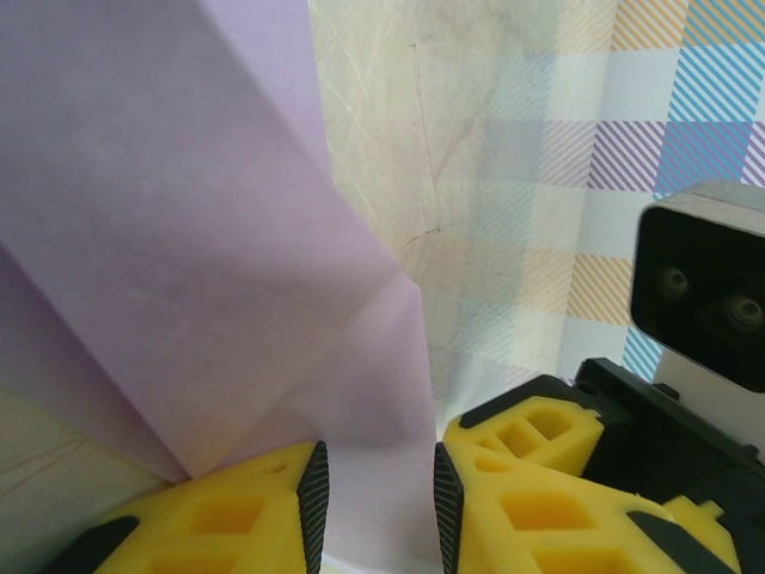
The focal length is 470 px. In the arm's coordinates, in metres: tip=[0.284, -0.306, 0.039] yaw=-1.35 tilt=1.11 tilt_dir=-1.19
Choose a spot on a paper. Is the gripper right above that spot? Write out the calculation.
Paper: at (227, 319)
Spot straight below the gripper: (301, 440)
Error right in the image ≈ -0.016 m
Error up in the image ≈ 0.033 m
Image right, in the arm's axes = (cos(yaw), sin(yaw)) = (cos(-1.35), sin(-1.35)) = (0.219, -0.976)
Image up, in the arm's axes = (-sin(yaw), cos(yaw)) = (0.976, 0.219)
Move = error right × image right + error up × image up = -0.016 × (0.219, -0.976) + 0.033 × (0.976, 0.219) = (0.029, 0.023) m
Goal = tip + move = (0.284, -0.306) + (0.029, 0.023) = (0.313, -0.283) m
Distance to move = √(0.029² + 0.023²) = 0.037 m
Lined up (within 0.02 m)? 0.037 ≥ 0.02, so no
